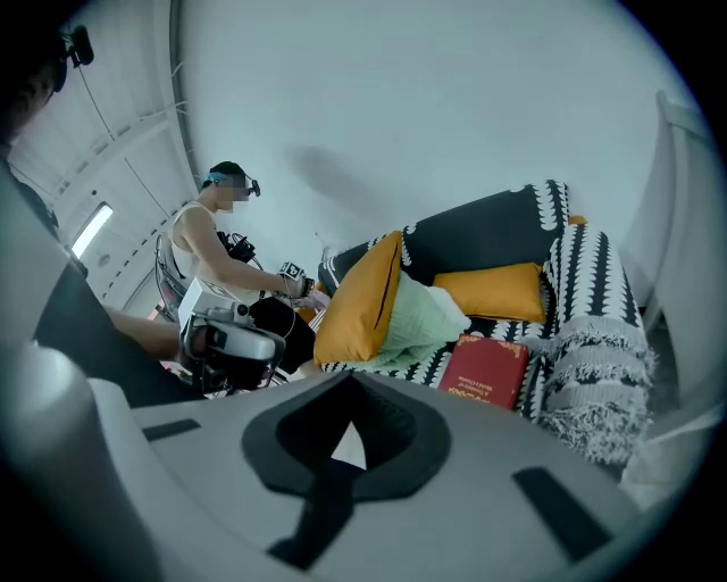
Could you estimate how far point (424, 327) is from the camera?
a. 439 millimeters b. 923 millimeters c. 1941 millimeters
a

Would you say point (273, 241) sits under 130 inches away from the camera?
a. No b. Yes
b

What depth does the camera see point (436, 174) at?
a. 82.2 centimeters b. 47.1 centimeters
b

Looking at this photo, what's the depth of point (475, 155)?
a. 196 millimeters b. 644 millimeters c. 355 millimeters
c

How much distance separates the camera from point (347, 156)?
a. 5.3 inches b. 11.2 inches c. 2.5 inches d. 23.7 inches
d

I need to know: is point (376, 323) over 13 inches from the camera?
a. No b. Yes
b

